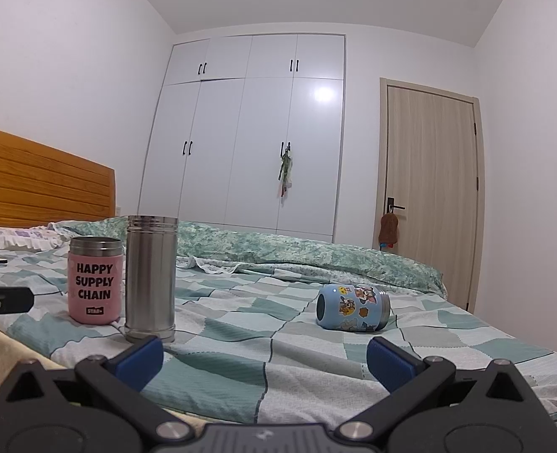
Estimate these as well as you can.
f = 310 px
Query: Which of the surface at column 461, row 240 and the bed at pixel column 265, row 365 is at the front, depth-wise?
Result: The bed at pixel column 265, row 365.
